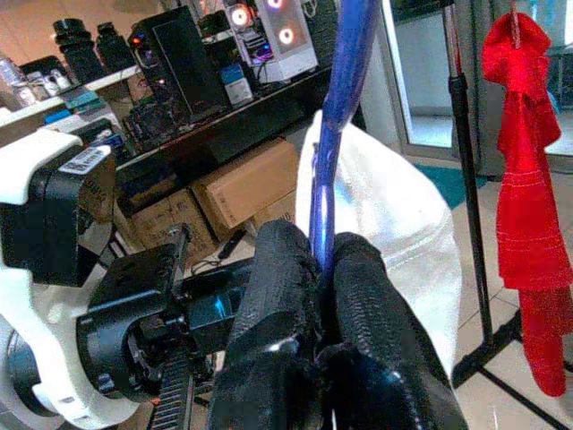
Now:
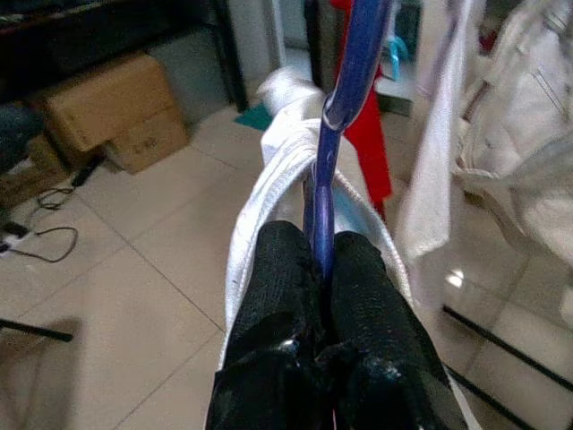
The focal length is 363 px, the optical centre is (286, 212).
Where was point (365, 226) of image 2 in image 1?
moved
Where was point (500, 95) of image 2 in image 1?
out of view
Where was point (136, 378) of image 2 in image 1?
out of view
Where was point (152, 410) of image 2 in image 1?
out of view
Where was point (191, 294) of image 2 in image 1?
hidden
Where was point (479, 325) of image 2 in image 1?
out of view
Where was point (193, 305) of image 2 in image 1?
hidden
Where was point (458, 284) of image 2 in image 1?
out of view
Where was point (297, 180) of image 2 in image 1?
moved
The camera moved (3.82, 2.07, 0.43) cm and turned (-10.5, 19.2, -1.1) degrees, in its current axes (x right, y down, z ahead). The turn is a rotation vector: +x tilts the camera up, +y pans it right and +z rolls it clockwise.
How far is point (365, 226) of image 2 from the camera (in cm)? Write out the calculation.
Match in image 1: it moved, so can't triangulate
Depth ≈ 11.8 cm
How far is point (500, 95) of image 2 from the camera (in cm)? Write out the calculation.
Match in image 1: out of view, so can't triangulate
Depth ≈ 51.7 cm
